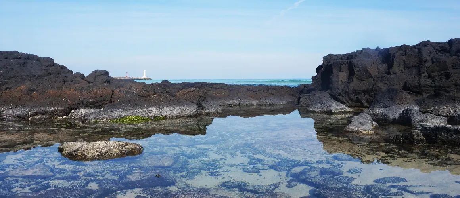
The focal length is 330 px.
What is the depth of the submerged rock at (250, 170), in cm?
675.0
